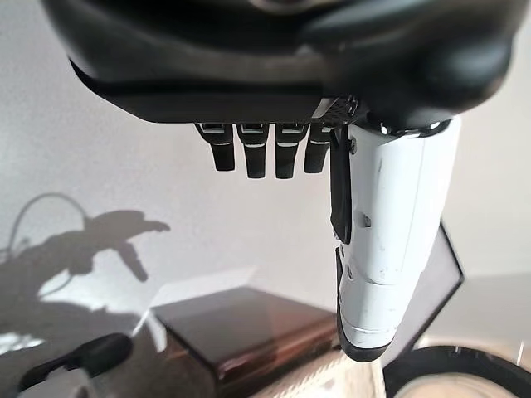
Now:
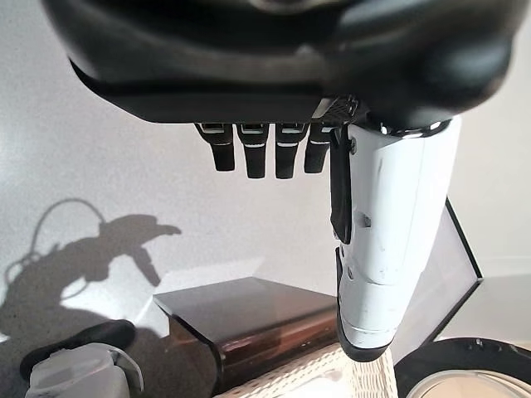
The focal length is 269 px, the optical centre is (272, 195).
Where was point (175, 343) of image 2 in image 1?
[171, 356]
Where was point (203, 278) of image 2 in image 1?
[198, 288]
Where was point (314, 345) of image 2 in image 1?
[310, 358]
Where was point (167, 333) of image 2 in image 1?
[163, 347]
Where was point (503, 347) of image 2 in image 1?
[479, 354]
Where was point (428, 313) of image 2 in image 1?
[413, 314]
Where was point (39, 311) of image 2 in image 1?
[37, 327]
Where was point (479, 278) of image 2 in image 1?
[461, 278]
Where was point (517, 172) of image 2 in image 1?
[497, 179]
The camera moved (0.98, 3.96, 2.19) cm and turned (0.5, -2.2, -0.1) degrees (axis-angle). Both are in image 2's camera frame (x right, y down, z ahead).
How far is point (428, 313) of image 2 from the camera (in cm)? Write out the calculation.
Match in image 1: (413, 314)
Lens distortion: small
Corrected for the turn = (413, 314) rotated by (-0.5, 2.2, 0.1) degrees = (427, 320)
Disparity in y = 320 - 313 = 7 px, too small to triangulate
Estimated depth: about 115.6 cm
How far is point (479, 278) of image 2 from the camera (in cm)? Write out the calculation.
Match in image 1: (461, 278)
Lens distortion: small
Corrected for the turn = (461, 278) rotated by (-0.5, 2.2, 0.1) degrees = (477, 283)
Disparity in y = 283 - 278 = 5 px, too small to triangulate
Estimated depth: about 150.7 cm
